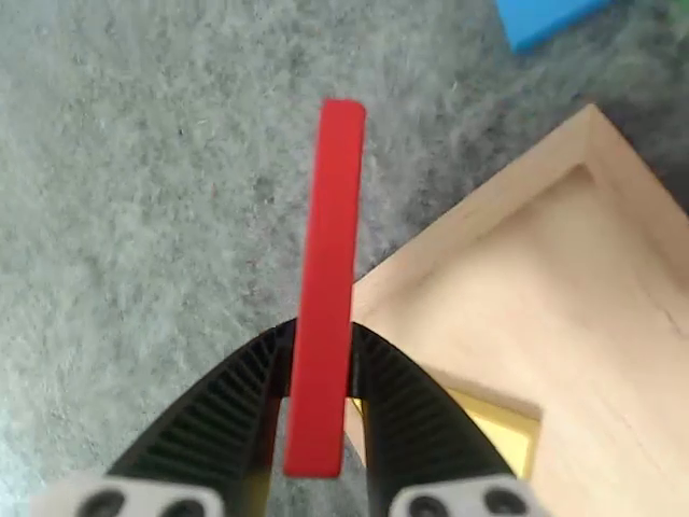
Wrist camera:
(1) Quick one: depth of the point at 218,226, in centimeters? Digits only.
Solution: 20.7
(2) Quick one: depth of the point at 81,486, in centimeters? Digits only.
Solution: 7.3
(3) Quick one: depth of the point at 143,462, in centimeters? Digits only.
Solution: 7.9
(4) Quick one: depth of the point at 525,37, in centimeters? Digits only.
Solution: 12.7
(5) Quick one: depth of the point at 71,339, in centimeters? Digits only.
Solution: 28.3
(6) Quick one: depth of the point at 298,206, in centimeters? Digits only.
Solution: 18.3
